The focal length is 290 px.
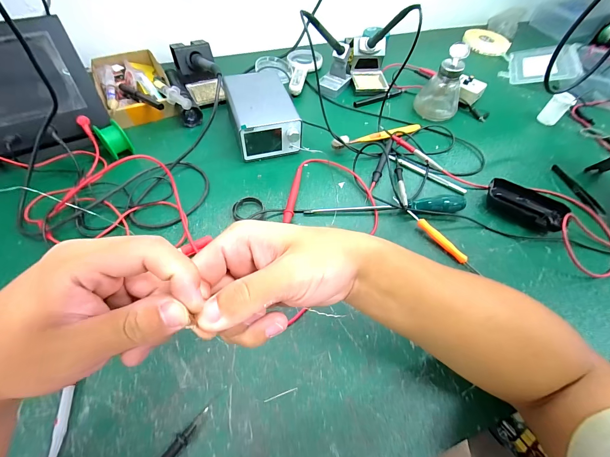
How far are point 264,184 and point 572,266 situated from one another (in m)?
0.438

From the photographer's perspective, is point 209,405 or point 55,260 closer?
point 55,260

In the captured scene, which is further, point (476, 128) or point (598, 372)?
point (476, 128)

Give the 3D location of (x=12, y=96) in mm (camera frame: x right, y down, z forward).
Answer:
(-408, -184, 403)

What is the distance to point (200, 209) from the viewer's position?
0.411 m

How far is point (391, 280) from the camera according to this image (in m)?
0.219

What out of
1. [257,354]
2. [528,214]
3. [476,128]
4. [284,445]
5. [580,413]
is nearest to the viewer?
[580,413]

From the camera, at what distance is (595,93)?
0.623 meters

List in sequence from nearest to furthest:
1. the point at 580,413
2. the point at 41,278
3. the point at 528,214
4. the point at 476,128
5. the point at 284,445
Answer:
the point at 41,278 < the point at 580,413 < the point at 284,445 < the point at 528,214 < the point at 476,128

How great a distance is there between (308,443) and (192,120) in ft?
1.645

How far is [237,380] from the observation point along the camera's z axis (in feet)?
0.961

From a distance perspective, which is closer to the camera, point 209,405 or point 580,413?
point 580,413

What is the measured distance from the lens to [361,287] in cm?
21.6

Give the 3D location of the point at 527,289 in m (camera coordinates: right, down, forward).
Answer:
(0.286, 0.078, 0.372)

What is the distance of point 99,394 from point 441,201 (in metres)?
0.462

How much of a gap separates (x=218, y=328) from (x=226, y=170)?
34.7cm

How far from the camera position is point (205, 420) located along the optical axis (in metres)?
0.271

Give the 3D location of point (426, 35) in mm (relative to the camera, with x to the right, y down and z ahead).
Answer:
(327, -522, 782)

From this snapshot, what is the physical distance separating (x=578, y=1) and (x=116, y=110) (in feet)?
4.188

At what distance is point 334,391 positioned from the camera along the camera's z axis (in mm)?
293

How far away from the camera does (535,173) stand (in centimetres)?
49.4

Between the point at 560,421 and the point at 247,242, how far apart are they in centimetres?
27.1

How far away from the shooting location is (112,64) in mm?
581
